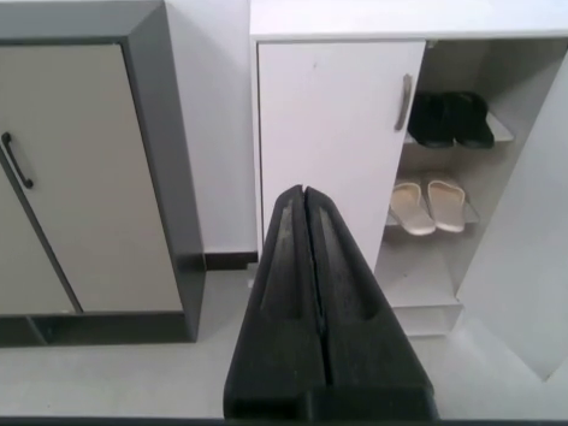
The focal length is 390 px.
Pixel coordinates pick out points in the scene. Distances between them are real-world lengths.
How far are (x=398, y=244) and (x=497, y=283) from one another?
0.295m

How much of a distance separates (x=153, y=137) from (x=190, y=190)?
0.344m

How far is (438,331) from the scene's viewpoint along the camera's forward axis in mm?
1057

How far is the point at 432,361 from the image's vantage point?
3.326 feet

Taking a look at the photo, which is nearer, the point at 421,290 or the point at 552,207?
the point at 552,207

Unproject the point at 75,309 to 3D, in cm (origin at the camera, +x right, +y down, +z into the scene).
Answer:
(-49.4, 22.8, 92.4)

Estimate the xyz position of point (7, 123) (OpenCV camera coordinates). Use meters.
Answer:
(-0.441, -0.143, 0.623)

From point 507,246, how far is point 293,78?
1.777 feet

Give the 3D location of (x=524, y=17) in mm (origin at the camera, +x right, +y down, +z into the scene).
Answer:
(376, -307, 643)

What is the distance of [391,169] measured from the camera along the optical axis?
718mm

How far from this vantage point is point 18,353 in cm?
100.9

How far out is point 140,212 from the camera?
745mm

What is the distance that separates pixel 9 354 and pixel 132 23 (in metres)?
0.909

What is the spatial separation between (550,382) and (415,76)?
844 millimetres

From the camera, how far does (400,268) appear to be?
105.3cm

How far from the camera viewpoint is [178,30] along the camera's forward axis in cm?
81.4

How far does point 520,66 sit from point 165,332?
97.1 cm

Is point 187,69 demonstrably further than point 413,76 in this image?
Yes

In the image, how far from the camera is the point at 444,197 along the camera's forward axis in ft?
3.036

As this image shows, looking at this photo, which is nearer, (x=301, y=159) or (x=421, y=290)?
(x=301, y=159)

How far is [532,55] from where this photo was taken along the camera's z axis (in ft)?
2.298
